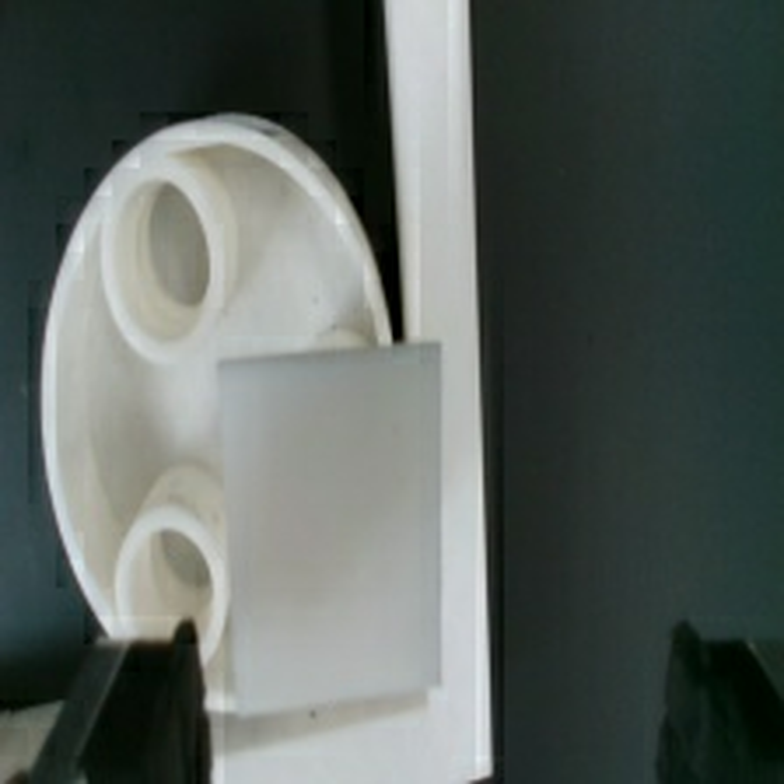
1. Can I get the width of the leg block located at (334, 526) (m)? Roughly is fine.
Probably around 0.03 m.
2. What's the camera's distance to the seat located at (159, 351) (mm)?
About 155 mm.
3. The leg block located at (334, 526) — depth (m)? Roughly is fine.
0.09 m, roughly.
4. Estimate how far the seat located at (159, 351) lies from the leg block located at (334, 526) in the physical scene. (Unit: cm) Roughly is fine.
About 9 cm apart.
